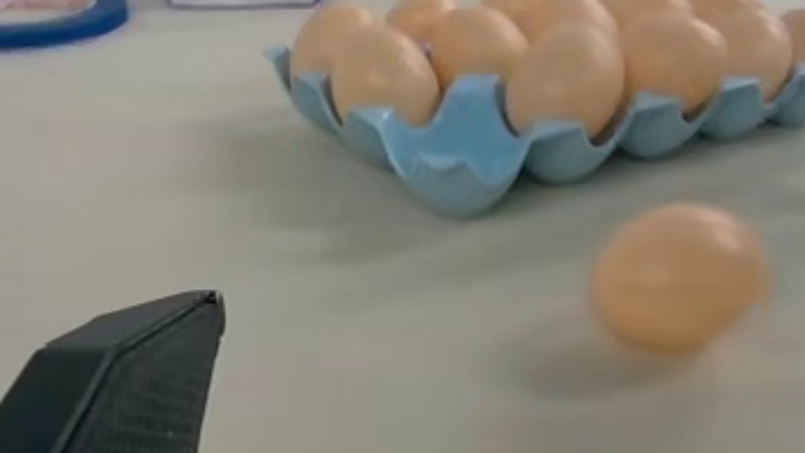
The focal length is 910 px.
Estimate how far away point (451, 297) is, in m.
0.255
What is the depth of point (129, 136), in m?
0.359
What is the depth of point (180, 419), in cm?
8.8
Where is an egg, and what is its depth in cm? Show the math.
Location: (566, 77)
Edges: (507, 81), (624, 81)
Span in pixels = 624 - 507 = 117 px
Physical span ≈ 4.3 cm
Depth = focal length · physical span / span in pixels = 910 · 4.3 / 117 = 33.4 cm
